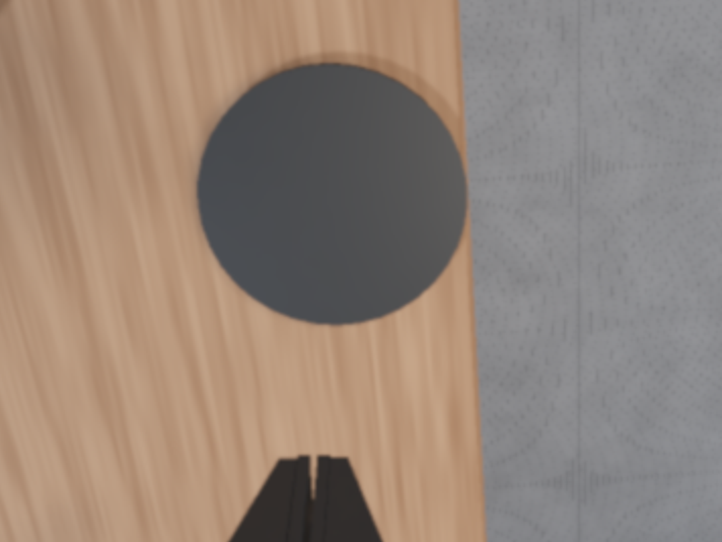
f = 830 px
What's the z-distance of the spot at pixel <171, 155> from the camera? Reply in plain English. Along the camera's viewing axis, the spot at pixel <171, 155> is 286 millimeters out.
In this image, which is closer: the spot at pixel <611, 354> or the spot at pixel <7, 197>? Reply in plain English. Comparing the spot at pixel <611, 354> and the spot at pixel <7, 197>, the smaller distance from the camera belongs to the spot at pixel <7, 197>.
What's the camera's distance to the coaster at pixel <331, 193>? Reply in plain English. Relative to the camera, the coaster at pixel <331, 193> sits at a depth of 286 millimeters.
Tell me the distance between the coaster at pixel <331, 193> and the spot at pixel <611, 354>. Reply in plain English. The straight-line distance between the coaster at pixel <331, 193> and the spot at pixel <611, 354> is 798 millimeters.
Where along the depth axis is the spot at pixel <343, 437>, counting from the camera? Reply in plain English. The camera is separated from the spot at pixel <343, 437> by 325 millimeters.
